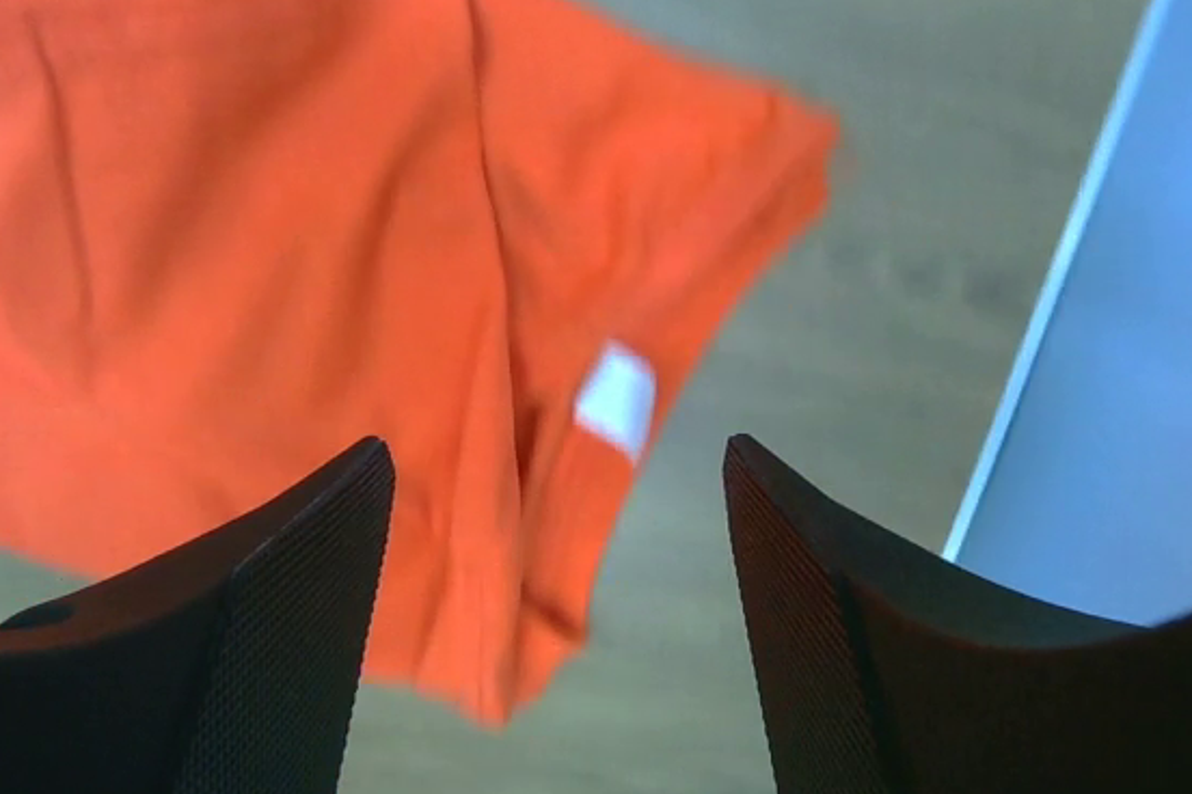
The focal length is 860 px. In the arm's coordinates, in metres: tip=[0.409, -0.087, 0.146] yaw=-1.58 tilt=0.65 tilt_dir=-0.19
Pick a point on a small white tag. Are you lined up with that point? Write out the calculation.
Small white tag: pixel (616, 398)
Where the gripper would land if it went straight down: (521, 321)
Error right in the picture ≈ 0.029 m
Error up in the picture ≈ -0.027 m
Picture right, in the arm's axes = (cos(yaw), sin(yaw)) = (cos(-1.58), sin(-1.58)) = (-0.009, -1.000)
Picture up, in the arm's axes = (-sin(yaw), cos(yaw)) = (1.000, -0.009)
Move = error right × picture right + error up × picture up = 0.029 × (-0.009, -1.000) + (-0.027) × (1.000, -0.009) = (-0.027, -0.029) m
New position = tip + move = (0.409, -0.087) + (-0.027, -0.029) = (0.382, -0.116) m
Length of the move = √((-0.027)² + (-0.029)²) = 0.040 m
Lined up (within 0.02 m)? 0.040 ≥ 0.02, so no
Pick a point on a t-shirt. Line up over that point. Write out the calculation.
T-shirt: pixel (271, 182)
Where the gripper would land if it went straight down: (521, 321)
Error right in the picture ≈ -0.071 m
Error up in the picture ≈ 0.043 m
Picture right, in the arm's axes = (cos(yaw), sin(yaw)) = (cos(-1.58), sin(-1.58)) = (-0.009, -1.000)
Picture up, in the arm's axes = (-sin(yaw), cos(yaw)) = (1.000, -0.009)
Move = error right × picture right + error up × picture up = -0.071 × (-0.009, -1.000) + 0.043 × (1.000, -0.009) = (0.044, 0.071) m
New position = tip + move = (0.409, -0.087) + (0.044, 0.071) = (0.453, -0.016) m
Length of the move = √(0.044² + 0.071²) = 0.084 m
Lined up already (within 0.02 m)? 0.084 ≥ 0.02, so no
